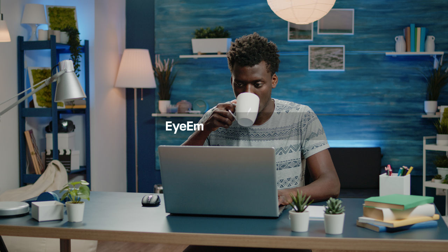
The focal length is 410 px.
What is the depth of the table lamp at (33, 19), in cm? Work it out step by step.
Edge pixels: (33, 3), (33, 40)
Actual size ≈ 26.7 cm
Size in pixels = 40 - 3 = 37 px
Depth = focal length × actual size / size in pixels = 410 × 26.7 / 37 = 295.9 cm
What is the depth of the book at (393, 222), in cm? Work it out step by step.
Edge pixels: (358, 221), (439, 218)
Actual size ≈ 21.0 cm
Size in pixels = √((439 - 358)² + (221 - 218)²) = 81 px
Depth = focal length × actual size / size in pixels = 410 × 21.0 / 81 = 106.3 cm
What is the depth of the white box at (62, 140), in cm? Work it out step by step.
Edge pixels: (45, 141), (74, 140)
Actual size ≈ 22.2 cm
Size in pixels = √((74 - 45)² + (141 - 140)²) = 29 px
Depth = focal length × actual size / size in pixels = 410 × 22.2 / 29 = 313.9 cm
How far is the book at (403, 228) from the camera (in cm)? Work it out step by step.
Edge pixels: (357, 225), (437, 225)
Actual size ≈ 20.8 cm
Size in pixels = 437 - 357 = 80 px
Depth = focal length × actual size / size in pixels = 410 × 20.8 / 80 = 106.6 cm
